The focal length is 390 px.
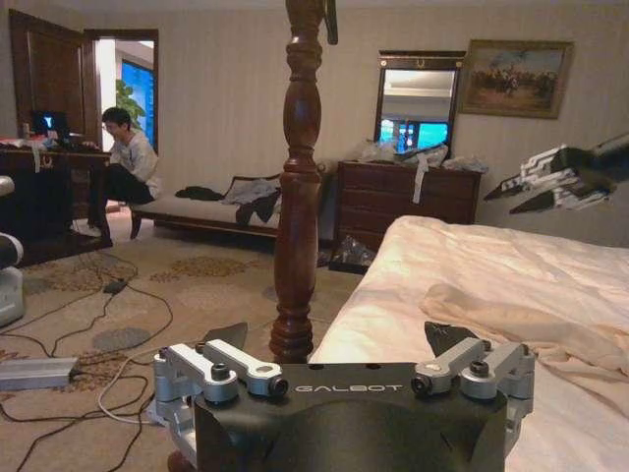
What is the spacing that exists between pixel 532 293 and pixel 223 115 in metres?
3.880

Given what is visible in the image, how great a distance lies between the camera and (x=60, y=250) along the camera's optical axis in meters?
2.936

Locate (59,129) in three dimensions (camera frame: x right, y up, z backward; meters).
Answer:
(-1.899, 0.827, -2.836)

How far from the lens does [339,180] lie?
3.392m

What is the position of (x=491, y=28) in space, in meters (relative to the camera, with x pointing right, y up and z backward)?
(1.535, 1.863, -3.353)

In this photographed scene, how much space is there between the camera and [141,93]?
4884 millimetres

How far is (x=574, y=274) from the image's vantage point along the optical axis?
1043mm

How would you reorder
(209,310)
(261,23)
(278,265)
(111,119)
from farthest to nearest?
(261,23) → (111,119) → (209,310) → (278,265)

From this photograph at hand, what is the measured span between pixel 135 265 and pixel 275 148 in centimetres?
185.6

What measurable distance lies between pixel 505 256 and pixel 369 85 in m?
2.931

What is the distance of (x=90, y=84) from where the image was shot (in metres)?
4.380

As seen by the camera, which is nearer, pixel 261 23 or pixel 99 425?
pixel 99 425

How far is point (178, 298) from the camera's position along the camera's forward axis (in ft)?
7.630

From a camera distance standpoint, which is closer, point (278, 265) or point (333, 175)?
point (278, 265)

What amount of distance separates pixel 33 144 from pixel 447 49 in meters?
3.384

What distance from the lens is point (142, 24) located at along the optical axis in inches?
163.75

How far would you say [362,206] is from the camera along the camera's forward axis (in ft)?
11.118

